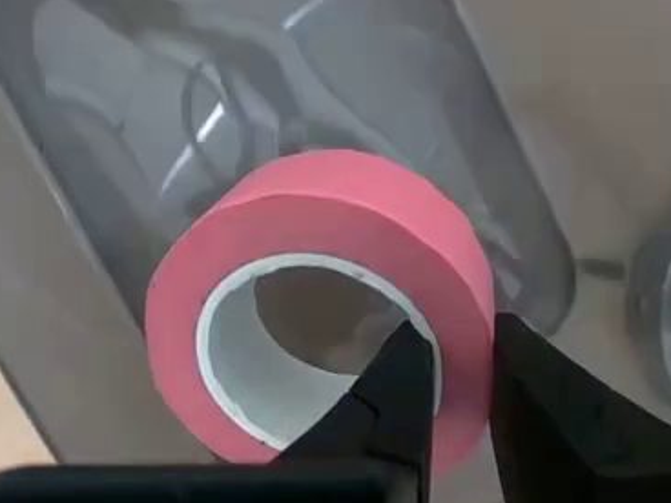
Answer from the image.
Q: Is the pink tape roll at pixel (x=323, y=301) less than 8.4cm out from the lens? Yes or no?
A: No
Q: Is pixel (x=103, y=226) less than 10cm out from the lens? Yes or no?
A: No
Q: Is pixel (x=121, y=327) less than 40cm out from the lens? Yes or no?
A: Yes
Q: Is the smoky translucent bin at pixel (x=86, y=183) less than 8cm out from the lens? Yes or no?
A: No
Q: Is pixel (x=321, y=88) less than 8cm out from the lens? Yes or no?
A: No
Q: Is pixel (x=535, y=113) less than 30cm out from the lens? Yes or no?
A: Yes
